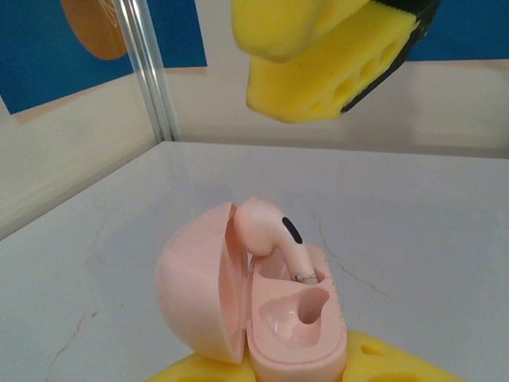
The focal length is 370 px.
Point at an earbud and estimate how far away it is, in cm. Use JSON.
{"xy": [262, 226], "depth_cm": 8.9}
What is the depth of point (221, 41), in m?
0.669
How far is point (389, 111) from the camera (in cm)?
61.5
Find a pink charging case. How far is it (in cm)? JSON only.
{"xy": [218, 302], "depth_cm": 6.4}
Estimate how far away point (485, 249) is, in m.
0.369
